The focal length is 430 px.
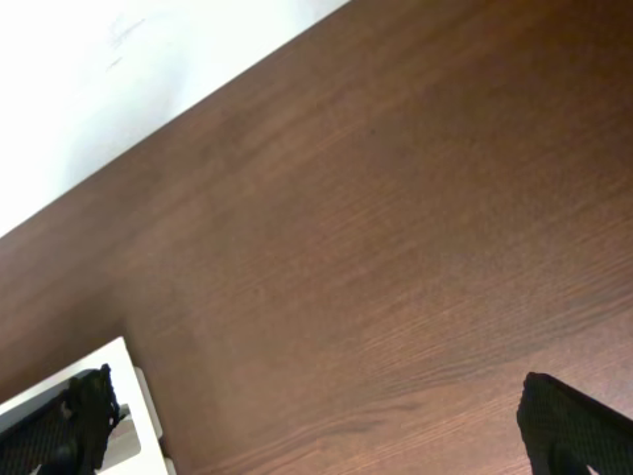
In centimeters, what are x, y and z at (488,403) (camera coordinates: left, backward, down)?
(-15.1, -37.6, 14.6)

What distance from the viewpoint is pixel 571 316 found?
0.371 meters

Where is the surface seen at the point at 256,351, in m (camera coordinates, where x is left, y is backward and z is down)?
(0.063, -0.448, 0.120)

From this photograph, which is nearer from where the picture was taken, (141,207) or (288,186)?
(288,186)

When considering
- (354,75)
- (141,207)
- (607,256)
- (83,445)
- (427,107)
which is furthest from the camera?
(141,207)

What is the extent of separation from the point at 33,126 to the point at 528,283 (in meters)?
0.529

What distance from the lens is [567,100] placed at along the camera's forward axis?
16.00 inches

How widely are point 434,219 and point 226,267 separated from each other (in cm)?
23.0

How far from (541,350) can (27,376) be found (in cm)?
58.6

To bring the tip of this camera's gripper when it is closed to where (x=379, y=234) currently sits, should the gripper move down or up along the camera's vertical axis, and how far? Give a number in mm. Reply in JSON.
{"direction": "up", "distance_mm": 38}

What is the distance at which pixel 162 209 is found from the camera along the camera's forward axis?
20.42 inches

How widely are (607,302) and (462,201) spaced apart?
0.150 m

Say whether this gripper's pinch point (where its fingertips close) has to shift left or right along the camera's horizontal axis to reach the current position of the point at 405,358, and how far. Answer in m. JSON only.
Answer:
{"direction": "right", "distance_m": 0.085}

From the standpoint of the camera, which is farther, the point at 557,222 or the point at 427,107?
the point at 427,107

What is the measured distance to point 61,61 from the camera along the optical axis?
0.406 metres

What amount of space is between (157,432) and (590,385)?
0.422m

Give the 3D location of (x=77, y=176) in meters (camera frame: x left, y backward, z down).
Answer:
(0.314, -0.555, -0.081)

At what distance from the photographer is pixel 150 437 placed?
1.357 ft

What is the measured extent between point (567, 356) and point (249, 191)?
35.1 cm

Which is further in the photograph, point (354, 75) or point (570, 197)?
point (354, 75)

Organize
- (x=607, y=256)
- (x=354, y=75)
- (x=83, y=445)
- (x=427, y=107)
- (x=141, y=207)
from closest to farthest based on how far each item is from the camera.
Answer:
(x=83, y=445) → (x=607, y=256) → (x=427, y=107) → (x=354, y=75) → (x=141, y=207)

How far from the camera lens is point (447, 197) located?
16.61 inches

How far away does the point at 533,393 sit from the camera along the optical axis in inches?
3.53

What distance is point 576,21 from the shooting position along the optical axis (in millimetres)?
419

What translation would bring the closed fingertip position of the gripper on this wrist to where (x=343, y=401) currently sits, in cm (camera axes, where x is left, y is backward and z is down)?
(-2.7, -31.8, 12.4)

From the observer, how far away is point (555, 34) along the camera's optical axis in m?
0.422

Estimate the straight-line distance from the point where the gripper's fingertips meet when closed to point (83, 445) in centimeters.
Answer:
4.7
